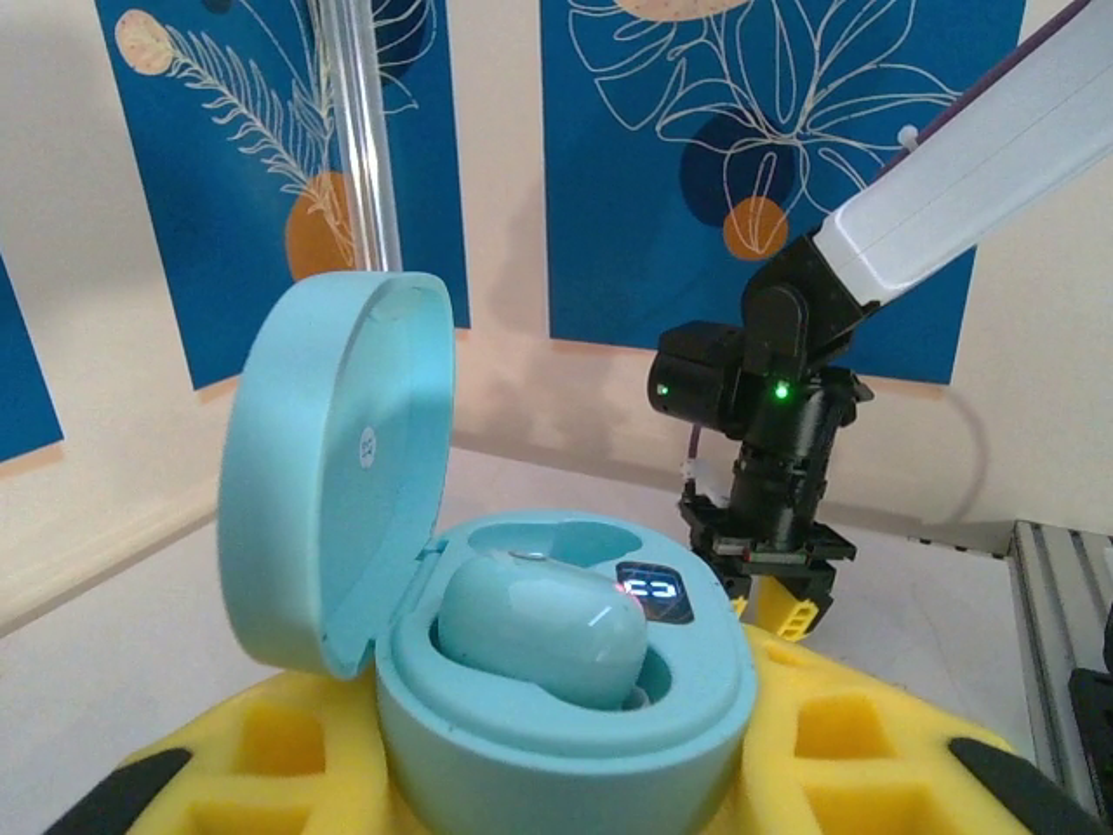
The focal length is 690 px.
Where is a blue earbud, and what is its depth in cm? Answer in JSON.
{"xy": [534, 618], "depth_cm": 6.5}
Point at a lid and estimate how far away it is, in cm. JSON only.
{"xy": [306, 521], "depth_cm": 5.5}
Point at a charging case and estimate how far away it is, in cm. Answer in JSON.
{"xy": [338, 569], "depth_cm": 7.5}
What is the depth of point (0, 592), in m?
0.546
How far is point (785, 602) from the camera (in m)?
0.465
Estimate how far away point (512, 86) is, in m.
0.725
